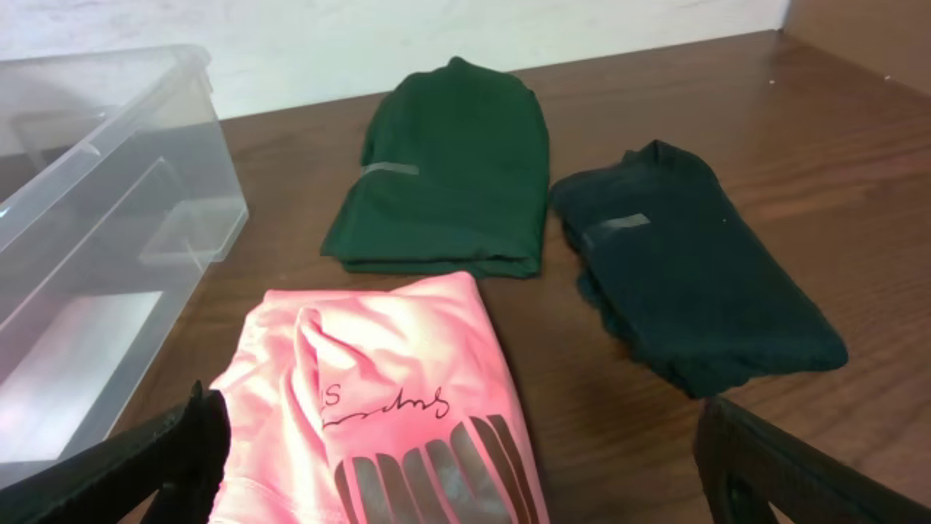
Need the left-right offset of the pink garment at (376, 419) wrt the fingertips. [mm]
left 38 mm
How far ahead, along the approach direction, is the pink garment at (376, 419) from the gripper fingers? [mm]
86 mm
Which way must you shift to be aligned with the black garment at (696, 297): left or right?
right
Forward distance along the gripper's pointing direction, fingertips to the black garment at (696, 297)? [mm]
142 mm
